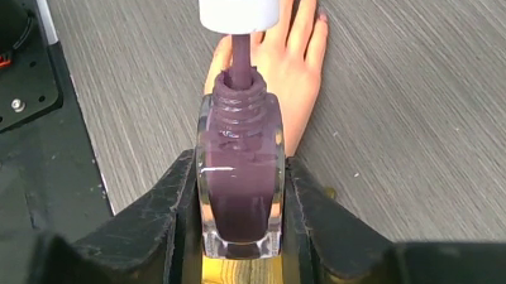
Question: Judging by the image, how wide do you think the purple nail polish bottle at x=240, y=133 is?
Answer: 1.9cm.

